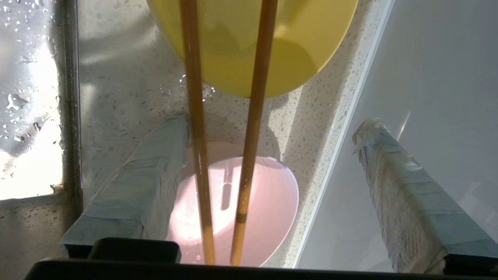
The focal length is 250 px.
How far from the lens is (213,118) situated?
18.9cm

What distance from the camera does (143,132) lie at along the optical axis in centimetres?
16.5
